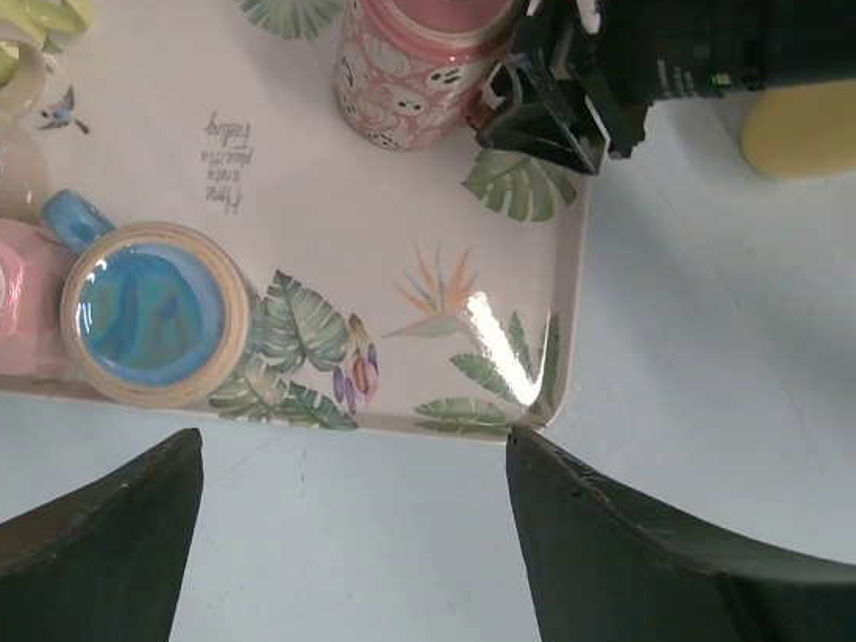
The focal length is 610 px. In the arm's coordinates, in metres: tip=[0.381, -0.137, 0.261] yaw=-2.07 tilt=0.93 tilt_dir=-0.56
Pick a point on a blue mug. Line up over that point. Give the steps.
Blue mug: at (160, 310)
Where the gripper would land: (328, 415)
Gap right in the image ≈ -0.077 m
Gap up in the image ≈ 0.051 m
Image right, in the arm's axes = (cos(yaw), sin(yaw)) = (cos(-2.07), sin(-2.07)) = (-0.479, -0.878)
Image up, in the arm's axes = (-sin(yaw), cos(yaw)) = (0.878, -0.479)
Move = gap right · image right + gap up · image up = -0.077 · (-0.479, -0.878) + 0.051 · (0.878, -0.479) = (0.082, 0.043) m
New position = tip + move = (0.381, -0.137) + (0.082, 0.043) = (0.463, -0.094) m
Distance to move = √(0.082² + 0.043²) = 0.093 m
Lined up before the move (within 0.02 m)? 0.093 ≥ 0.02, so no
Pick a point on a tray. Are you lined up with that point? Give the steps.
Tray: at (416, 272)
Where the gripper would land: (328, 415)
Gap right in the image ≈ 0.057 m
Gap up in the image ≈ 0.092 m
Image right, in the arm's axes = (cos(yaw), sin(yaw)) = (cos(-2.07), sin(-2.07)) = (-0.479, -0.878)
Image up, in the arm's axes = (-sin(yaw), cos(yaw)) = (0.878, -0.479)
Move = gap right · image right + gap up · image up = 0.057 · (-0.479, -0.878) + 0.092 · (0.878, -0.479) = (0.053, -0.094) m
New position = tip + move = (0.381, -0.137) + (0.053, -0.094) = (0.434, -0.231) m
Distance to move = √(0.053² + (-0.094)²) = 0.108 m
Lined up (within 0.02 m)? 0.108 ≥ 0.02, so no
